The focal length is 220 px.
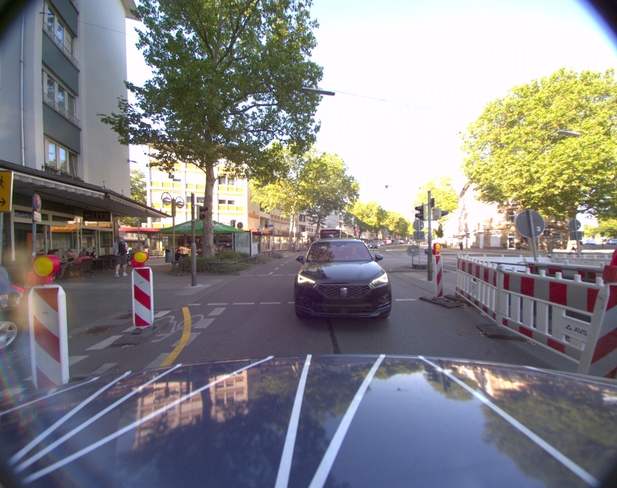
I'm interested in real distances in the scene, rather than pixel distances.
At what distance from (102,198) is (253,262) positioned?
27.6ft

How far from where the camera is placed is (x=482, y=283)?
4059 mm

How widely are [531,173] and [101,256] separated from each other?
129ft

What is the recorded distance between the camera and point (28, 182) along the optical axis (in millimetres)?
6356

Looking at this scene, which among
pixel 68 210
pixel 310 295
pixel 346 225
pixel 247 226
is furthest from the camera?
pixel 346 225

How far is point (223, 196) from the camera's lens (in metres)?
31.4

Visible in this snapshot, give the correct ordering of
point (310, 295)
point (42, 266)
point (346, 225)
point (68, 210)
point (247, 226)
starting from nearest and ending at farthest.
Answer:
point (310, 295) → point (42, 266) → point (68, 210) → point (247, 226) → point (346, 225)

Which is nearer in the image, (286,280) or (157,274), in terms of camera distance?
(286,280)

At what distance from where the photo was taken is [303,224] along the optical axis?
5713cm

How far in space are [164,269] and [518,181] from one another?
34.4 metres

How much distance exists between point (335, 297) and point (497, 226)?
50.7 metres

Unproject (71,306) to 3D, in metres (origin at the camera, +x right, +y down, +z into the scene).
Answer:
(-6.45, 1.61, 5.86)

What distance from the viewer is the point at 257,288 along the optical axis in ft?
26.4

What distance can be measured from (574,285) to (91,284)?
14007mm

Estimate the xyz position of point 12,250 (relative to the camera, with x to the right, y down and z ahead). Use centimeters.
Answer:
(-1132, 15, 824)

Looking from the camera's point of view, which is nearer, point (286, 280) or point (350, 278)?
point (350, 278)

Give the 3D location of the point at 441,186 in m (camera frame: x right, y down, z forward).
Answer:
(32.71, -14.83, 53.59)

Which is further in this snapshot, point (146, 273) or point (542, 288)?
point (146, 273)

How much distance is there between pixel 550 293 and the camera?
8.68 feet

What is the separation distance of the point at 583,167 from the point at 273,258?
33.7 meters

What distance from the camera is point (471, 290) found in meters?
4.55

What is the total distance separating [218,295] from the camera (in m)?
7.15

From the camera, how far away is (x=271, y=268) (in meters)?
13.5
